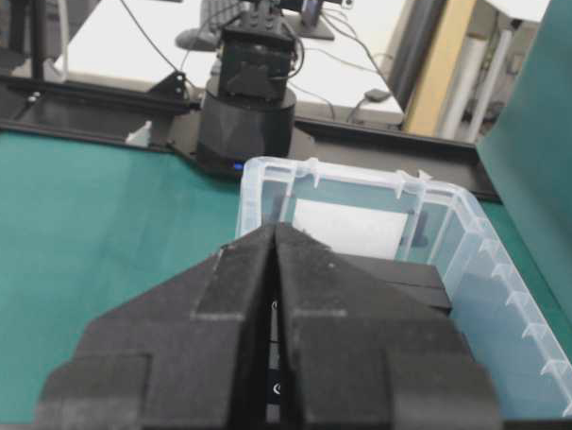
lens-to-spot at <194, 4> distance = 164cm
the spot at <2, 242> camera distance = 59cm
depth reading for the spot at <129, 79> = 109cm
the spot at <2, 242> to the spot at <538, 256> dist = 59cm
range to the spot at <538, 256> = 73cm
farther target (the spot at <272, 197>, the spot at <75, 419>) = The spot at <272, 197>
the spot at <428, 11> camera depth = 202cm
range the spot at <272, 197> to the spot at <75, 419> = 43cm
